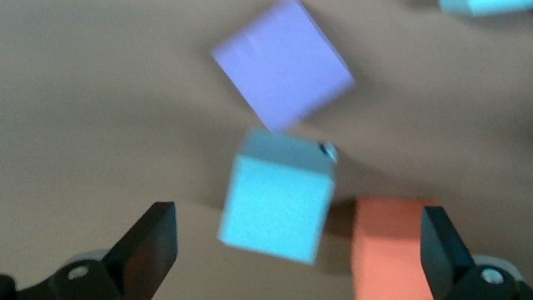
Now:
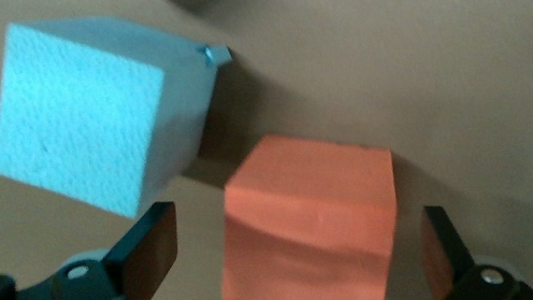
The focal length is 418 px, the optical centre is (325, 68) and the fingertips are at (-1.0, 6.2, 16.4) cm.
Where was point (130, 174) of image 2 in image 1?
[305, 235]
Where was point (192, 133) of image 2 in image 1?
[328, 205]
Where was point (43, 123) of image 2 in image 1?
[256, 211]
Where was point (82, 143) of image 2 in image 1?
[277, 221]
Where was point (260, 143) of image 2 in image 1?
[362, 204]
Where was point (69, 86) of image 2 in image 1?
[270, 188]
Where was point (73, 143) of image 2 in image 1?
[272, 222]
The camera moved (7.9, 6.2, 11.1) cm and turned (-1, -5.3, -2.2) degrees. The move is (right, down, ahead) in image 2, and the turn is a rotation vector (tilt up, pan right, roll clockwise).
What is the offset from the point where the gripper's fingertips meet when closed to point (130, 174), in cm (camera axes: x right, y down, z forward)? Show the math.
Match in image 1: (305, 235)
Lens distortion: small
Corrected for the turn = (305, 235) rotated by (1, 5.3, 2.2) degrees = (337, 226)
Parallax in x = 337 − 130 = 207 px
Pixels from centre = 337 − 325 = 12 px
Depth = (focal length × move right − pixels from centre × move ahead) / parallax = (418 × 7.9 − 12 × 11.1) / 207 = (3302.2 − 133.2) / 207 = 3169 / 207 = 15.3 cm
Right of the camera = (x − centre x) × depth / focal length = (130 − 325) × 15.3 / 418 = -7.1 cm
Down from the camera = (y − centre y) × depth / focal length = (174 − 68) × 15.3 / 418 = 3.9 cm
From the fingertips = (right, down, depth) − fingertips = (-7.1, 3.9, 15.3) − (-1.0, 6.2, 16.4) = (-6.1, -2.3, -1.1) cm
Between the fingers? no
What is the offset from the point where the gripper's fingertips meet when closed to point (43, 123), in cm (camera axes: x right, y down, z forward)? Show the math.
Match in image 1: (256, 211)
Lens distortion: small
Corrected for the turn = (256, 211) rotated by (1, 5.3, 2.2) degrees = (290, 199)
Parallax in x = 290 − 43 = 247 px
Pixels from centre = 290 − 325 = -35 px
Depth = (focal length × move right − pixels from centre × move ahead) / parallax = (418 × 7.9 − (-35) × 11.1) / 247 = (3302.2 − (-388.5)) / 247 = 3690.7 / 247 = 14.9 cm
Right of the camera ≈ -10.2 cm
Down from the camera ≈ 2.0 cm
From the fingertips = (right, down, depth) − fingertips = (-10.2, 2.0, 14.9) − (-1.0, 6.2, 16.4) = (-9.2, -4.2, -1.5) cm
Between the fingers? no
